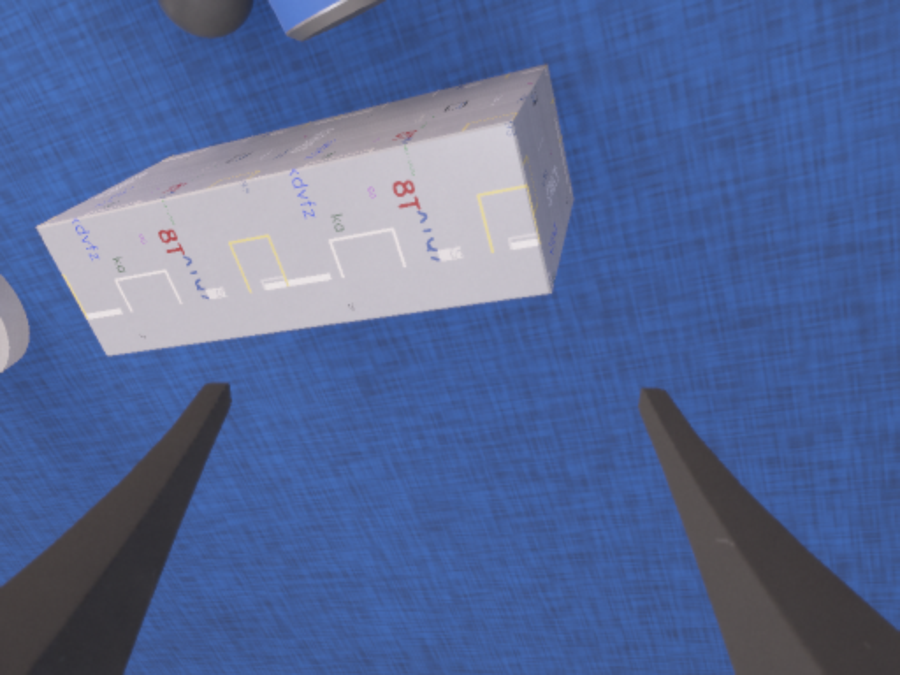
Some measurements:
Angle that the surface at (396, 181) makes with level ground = 0 deg
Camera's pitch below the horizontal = 57 deg
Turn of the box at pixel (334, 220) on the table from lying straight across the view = 15 deg
